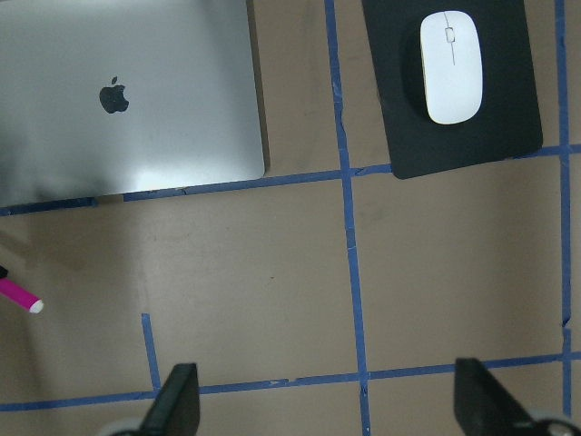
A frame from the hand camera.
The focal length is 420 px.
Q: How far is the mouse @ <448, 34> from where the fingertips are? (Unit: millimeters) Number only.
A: 382
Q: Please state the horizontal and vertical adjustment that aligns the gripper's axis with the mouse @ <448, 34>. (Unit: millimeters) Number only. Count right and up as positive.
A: 143, 211
